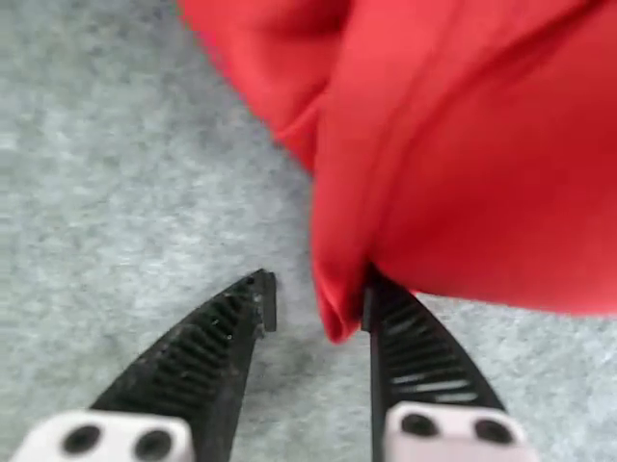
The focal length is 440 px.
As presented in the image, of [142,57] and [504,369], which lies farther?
[504,369]

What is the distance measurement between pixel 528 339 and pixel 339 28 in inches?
4.56

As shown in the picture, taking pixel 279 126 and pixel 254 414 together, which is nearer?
pixel 279 126

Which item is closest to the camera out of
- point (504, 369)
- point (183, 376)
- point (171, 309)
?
point (183, 376)

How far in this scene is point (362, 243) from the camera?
109mm

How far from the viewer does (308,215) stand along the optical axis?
0.377 ft

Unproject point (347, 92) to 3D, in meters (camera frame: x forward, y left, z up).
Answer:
(0.098, -0.010, 0.030)

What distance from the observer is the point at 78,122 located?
0.097m

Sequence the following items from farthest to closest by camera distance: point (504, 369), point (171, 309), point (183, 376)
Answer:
point (504, 369) > point (171, 309) > point (183, 376)

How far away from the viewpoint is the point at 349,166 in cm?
10.2

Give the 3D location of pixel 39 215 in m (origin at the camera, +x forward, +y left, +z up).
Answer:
(0.104, 0.062, 0.002)

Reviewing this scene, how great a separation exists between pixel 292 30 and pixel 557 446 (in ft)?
0.599

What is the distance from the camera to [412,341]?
9.8 cm

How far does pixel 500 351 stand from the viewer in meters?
0.146

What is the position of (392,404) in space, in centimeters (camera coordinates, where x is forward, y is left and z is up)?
(8.4, -1.7, -3.4)

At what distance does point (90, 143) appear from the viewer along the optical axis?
0.099m

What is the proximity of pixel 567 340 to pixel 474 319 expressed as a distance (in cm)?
3.8

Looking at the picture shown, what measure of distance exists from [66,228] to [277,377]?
0.074 meters

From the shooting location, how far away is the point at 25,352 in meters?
0.119

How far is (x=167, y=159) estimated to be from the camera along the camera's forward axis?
103mm

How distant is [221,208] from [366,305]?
4.5 cm

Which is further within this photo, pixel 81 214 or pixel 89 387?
pixel 89 387
